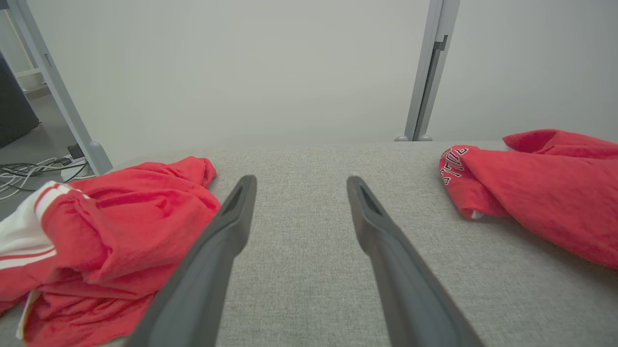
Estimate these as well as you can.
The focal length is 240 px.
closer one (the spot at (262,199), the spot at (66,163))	the spot at (262,199)
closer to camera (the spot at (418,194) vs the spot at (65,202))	the spot at (65,202)
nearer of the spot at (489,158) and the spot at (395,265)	the spot at (395,265)
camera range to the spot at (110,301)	15.9 cm
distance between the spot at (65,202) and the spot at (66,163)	131.8 cm
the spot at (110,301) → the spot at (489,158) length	33.8 cm
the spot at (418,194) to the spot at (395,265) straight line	22.0 cm
